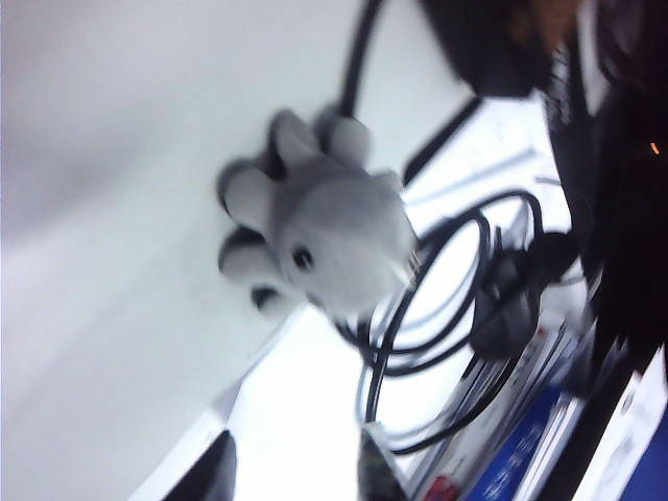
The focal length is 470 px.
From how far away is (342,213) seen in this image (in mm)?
169

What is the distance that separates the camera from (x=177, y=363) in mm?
196

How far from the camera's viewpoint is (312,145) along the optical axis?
191mm

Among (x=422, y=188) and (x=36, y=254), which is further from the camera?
(x=422, y=188)

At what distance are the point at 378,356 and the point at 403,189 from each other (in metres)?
0.105

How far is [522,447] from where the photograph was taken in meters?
0.414

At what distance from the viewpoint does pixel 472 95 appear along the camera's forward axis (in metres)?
0.281

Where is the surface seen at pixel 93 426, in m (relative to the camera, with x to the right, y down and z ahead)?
(-0.092, 0.066, 0.178)

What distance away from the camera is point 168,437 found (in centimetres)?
20.6

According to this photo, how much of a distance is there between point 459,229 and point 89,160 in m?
0.227

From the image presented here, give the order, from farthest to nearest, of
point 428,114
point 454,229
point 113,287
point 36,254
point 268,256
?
point 454,229, point 428,114, point 268,256, point 113,287, point 36,254

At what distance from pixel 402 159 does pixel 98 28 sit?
0.520ft

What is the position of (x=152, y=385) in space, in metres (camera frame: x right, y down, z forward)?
(-0.075, 0.055, 0.191)

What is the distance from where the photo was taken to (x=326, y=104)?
0.666ft

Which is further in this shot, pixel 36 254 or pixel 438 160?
pixel 438 160

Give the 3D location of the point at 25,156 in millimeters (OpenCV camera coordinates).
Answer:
(-87, -26, 132)

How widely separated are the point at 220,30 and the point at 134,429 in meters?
0.155

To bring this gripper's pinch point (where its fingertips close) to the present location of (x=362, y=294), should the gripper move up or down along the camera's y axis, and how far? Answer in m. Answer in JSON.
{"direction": "up", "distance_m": 0.020}

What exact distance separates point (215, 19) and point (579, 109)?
33.3 cm

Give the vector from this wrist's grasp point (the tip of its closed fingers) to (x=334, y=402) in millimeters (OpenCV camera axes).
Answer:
(6, 57, 195)

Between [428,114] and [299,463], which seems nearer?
[428,114]

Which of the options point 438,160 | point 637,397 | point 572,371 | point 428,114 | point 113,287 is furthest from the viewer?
point 572,371

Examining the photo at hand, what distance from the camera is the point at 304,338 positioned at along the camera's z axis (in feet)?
0.817

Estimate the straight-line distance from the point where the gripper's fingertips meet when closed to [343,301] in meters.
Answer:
0.082

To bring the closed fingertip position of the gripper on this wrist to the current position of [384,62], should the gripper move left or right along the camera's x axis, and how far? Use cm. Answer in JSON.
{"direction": "right", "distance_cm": 2.9}

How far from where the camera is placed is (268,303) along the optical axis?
8.28 inches

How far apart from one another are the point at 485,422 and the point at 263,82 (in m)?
0.394
